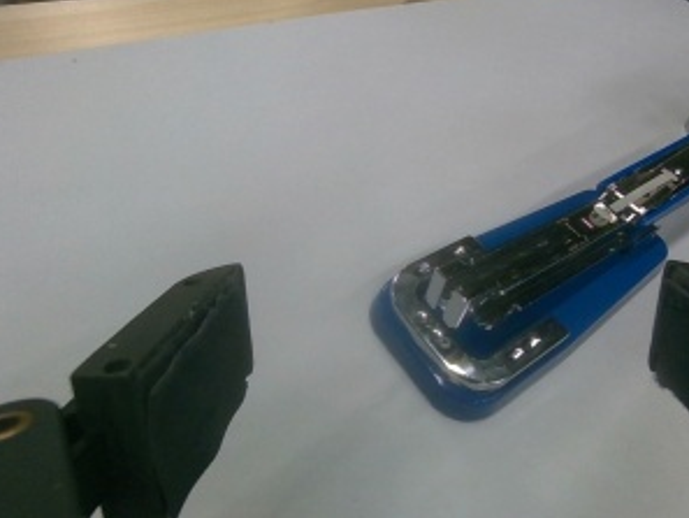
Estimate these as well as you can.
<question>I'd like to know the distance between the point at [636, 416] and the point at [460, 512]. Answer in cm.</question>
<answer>As the crow flies, the point at [636, 416] to the point at [460, 512] is 7.5cm.</answer>
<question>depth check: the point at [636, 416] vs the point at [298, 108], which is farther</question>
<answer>Comparing the point at [636, 416] with the point at [298, 108], the object at greater depth is the point at [298, 108].</answer>
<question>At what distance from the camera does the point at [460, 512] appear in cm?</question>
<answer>Seen from the camera, the point at [460, 512] lies at a depth of 14.3cm.</answer>
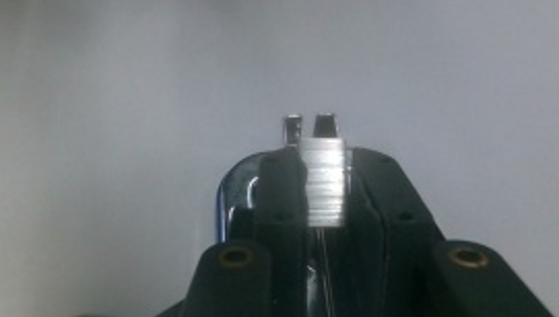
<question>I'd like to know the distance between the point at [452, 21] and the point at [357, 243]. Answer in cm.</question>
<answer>As the crow flies, the point at [452, 21] to the point at [357, 243] is 15.1cm.</answer>
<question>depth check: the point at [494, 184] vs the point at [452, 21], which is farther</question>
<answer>Comparing the point at [494, 184] with the point at [452, 21], the object at greater depth is the point at [452, 21].</answer>
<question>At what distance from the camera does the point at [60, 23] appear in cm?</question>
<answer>Seen from the camera, the point at [60, 23] lies at a depth of 19.7cm.</answer>
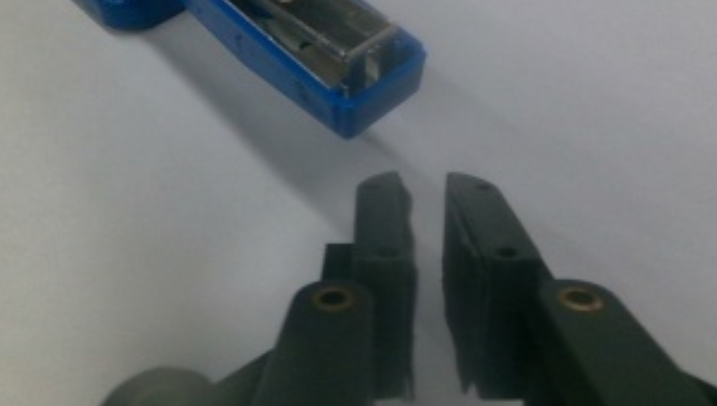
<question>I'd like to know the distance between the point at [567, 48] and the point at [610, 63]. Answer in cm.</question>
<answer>As the crow flies, the point at [567, 48] to the point at [610, 63] is 1.3cm.</answer>
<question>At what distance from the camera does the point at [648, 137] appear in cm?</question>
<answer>Seen from the camera, the point at [648, 137] lies at a depth of 14.0cm.</answer>
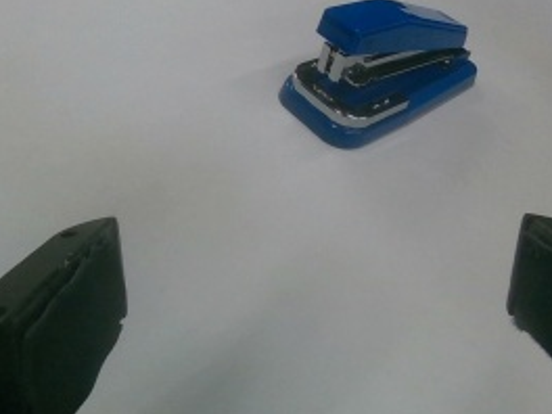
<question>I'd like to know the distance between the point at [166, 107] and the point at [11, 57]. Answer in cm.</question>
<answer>As the crow flies, the point at [166, 107] to the point at [11, 57] is 8.9cm.</answer>
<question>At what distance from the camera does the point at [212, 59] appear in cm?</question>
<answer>Seen from the camera, the point at [212, 59] lies at a depth of 26.9cm.</answer>
